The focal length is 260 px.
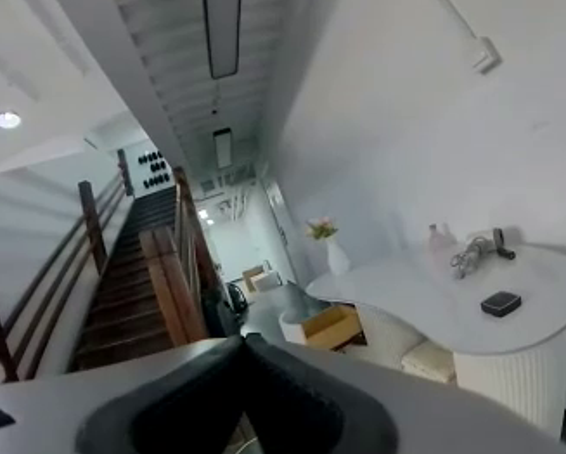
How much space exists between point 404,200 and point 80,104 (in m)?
6.475

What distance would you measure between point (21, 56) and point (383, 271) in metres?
6.595

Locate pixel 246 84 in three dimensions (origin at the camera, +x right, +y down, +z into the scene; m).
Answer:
(-0.340, -1.441, 2.390)

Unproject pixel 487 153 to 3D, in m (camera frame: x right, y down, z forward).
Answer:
(0.707, -0.236, 0.776)

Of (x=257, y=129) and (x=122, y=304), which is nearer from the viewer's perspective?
(x=122, y=304)

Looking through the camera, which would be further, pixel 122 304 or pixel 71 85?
pixel 71 85

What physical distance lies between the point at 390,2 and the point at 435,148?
62.2 cm

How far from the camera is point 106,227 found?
3.322 m

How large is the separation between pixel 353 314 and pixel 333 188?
1.147 meters

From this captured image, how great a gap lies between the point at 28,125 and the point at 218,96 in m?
5.152

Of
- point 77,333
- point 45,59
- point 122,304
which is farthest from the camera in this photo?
point 45,59

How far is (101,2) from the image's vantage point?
82.2cm

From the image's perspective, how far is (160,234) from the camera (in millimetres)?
1245

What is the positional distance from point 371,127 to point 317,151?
756 millimetres

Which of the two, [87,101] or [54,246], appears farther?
[87,101]

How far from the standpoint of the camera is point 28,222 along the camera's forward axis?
1792 millimetres

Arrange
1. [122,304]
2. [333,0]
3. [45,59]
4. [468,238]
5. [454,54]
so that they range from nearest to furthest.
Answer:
1. [454,54]
2. [468,238]
3. [333,0]
4. [122,304]
5. [45,59]

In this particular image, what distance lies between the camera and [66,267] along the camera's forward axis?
2138 millimetres

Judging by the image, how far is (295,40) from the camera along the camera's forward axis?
1.643 metres

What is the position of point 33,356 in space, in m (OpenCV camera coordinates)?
(-1.869, 1.055, 1.376)

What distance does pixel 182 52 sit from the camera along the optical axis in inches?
64.71

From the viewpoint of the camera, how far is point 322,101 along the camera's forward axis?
1673 millimetres

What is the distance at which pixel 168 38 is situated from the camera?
56.97 inches
